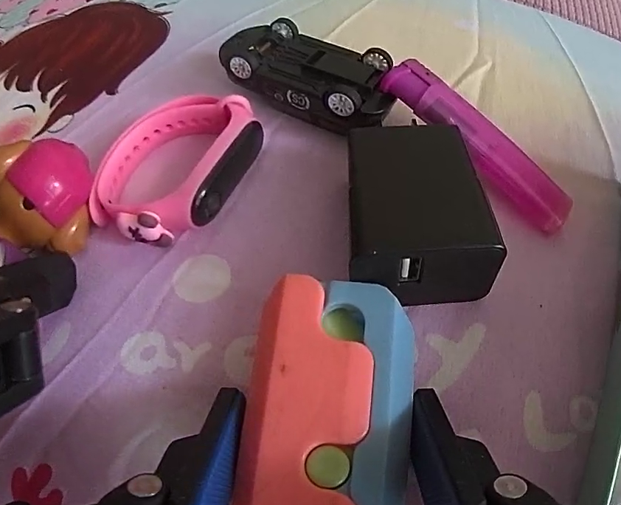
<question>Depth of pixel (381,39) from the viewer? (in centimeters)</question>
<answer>Close to 20.6 cm.</answer>
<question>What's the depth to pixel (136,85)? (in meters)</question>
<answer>Somewhere near 0.193 m.</answer>
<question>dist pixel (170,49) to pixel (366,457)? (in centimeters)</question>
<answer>About 20.7 cm, straight-line.</answer>
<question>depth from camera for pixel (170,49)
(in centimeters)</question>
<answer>About 20.9 cm from the camera.</answer>
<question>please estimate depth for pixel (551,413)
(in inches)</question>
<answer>It's roughly 4.4 in from the lens.</answer>
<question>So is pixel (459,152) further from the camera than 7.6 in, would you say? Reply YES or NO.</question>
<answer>NO</answer>
